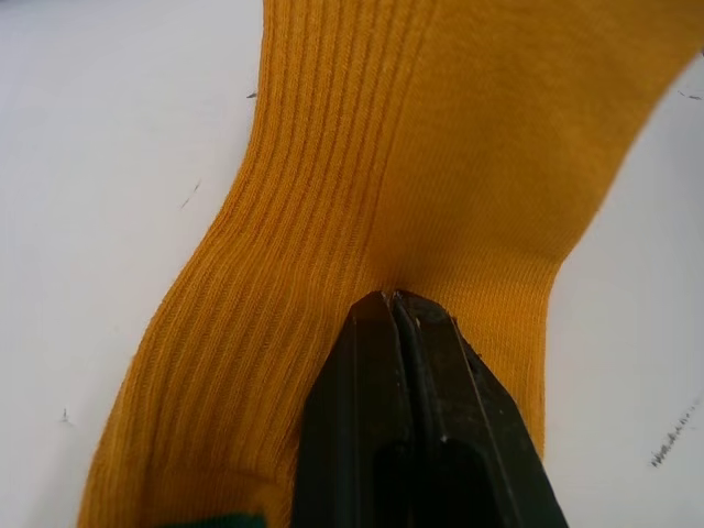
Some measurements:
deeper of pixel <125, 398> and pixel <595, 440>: pixel <595, 440>
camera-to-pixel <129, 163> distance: 5.0 in
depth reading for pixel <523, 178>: 3.5 in
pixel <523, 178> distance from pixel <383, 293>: 1.5 in
